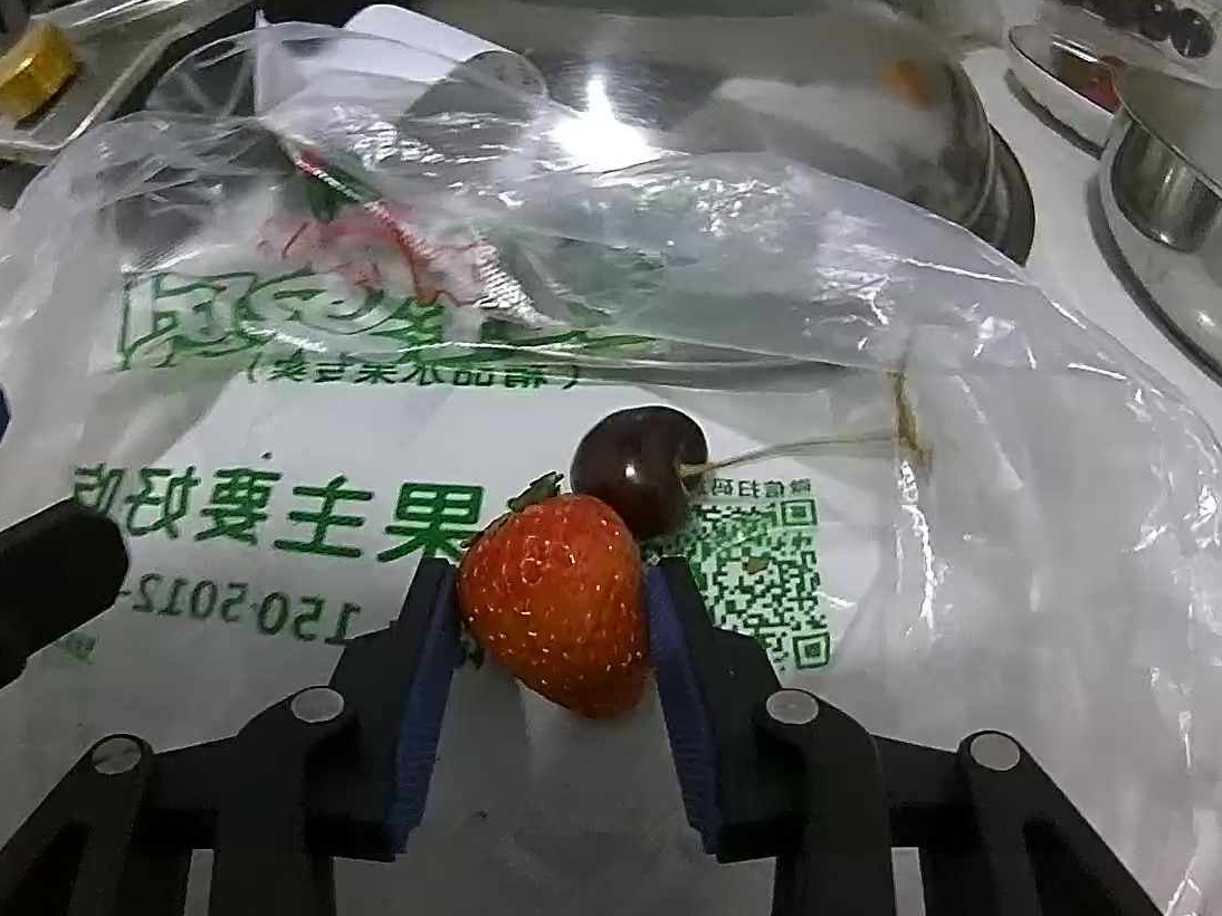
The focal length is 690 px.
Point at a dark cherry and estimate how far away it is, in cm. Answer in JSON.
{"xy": [632, 470], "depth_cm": 13.2}
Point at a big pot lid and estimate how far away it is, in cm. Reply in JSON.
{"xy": [672, 35], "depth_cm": 20.3}
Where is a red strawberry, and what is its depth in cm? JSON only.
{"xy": [554, 616], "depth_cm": 10.6}
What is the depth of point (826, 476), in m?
0.148
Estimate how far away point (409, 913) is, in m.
0.094
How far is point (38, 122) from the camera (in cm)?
19.2
